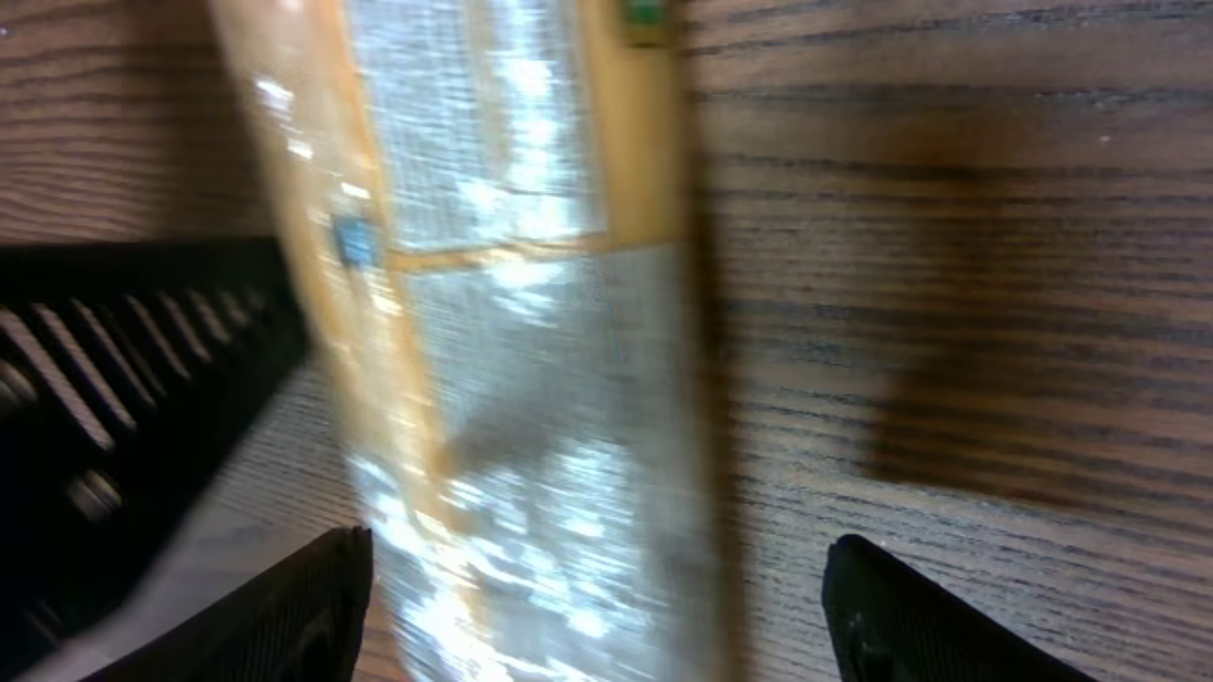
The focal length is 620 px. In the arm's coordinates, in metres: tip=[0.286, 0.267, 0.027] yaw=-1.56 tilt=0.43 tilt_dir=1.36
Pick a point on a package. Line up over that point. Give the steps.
Package: pixel (465, 120)
Spot straight below the gripper: (655, 482)
Offset right in the image ~ -0.033 m
Offset up in the image ~ 0.064 m
Image right, in the arm's axes = (cos(yaw), sin(yaw)) = (cos(-1.56), sin(-1.56)) = (0.011, -1.000)
Image up, in the arm's axes = (-sin(yaw), cos(yaw)) = (1.000, 0.011)
Move = offset right * image right + offset up * image up = -0.033 * (0.011, -1.000) + 0.064 * (1.000, 0.011) = (0.064, 0.034) m
Goal = tip + move = (0.286, 0.267) + (0.064, 0.034) = (0.350, 0.301) m
Distance to move = sqrt(0.064**2 + 0.034**2) = 0.072 m
Lined up before moving (within 0.02 m)? 0.072 >= 0.02, so no
